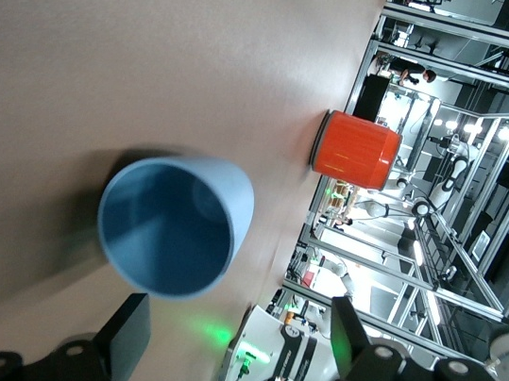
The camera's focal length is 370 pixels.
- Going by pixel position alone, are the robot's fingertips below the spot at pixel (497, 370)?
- No
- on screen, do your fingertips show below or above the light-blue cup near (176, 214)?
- Below
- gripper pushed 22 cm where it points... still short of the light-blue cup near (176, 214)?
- No
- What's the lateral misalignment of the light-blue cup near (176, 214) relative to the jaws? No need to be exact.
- Left 5 cm
